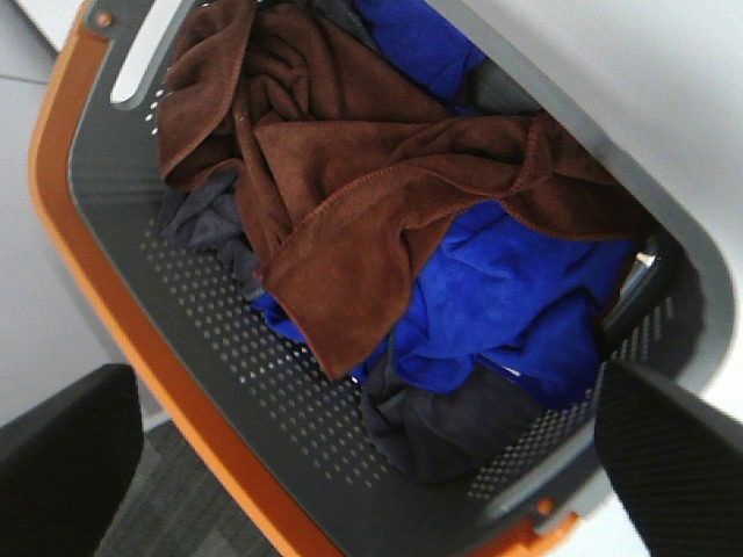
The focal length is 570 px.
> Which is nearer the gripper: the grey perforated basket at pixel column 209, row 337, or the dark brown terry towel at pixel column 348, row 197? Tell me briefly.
Closest is the dark brown terry towel.
